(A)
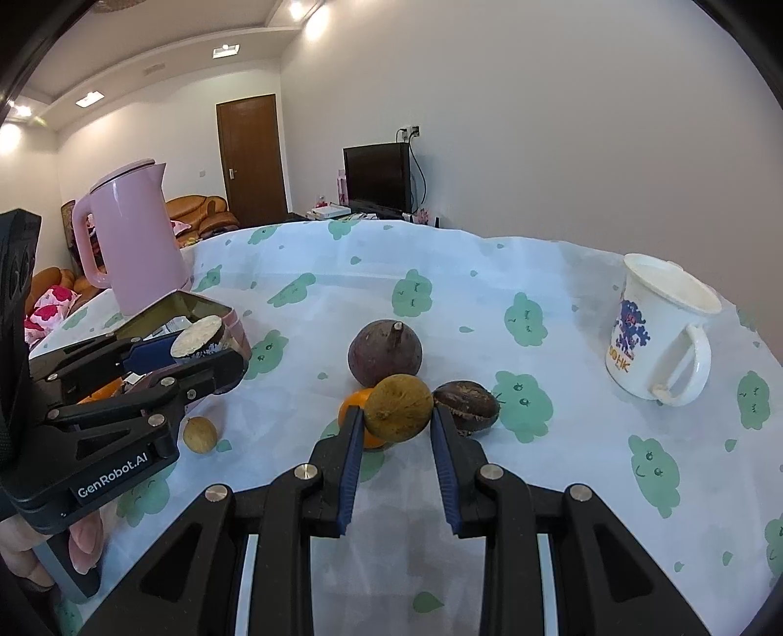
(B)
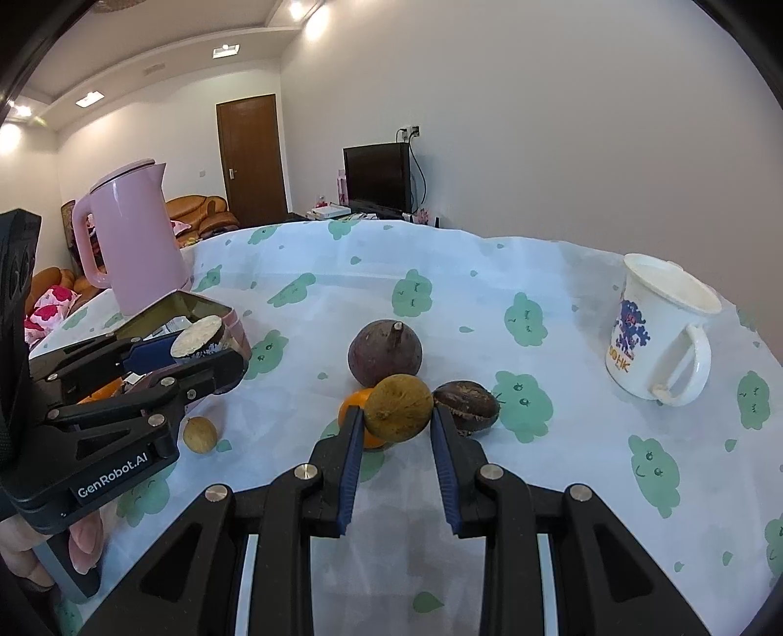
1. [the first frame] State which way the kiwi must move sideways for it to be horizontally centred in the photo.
Right
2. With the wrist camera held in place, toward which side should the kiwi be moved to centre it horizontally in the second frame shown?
Right
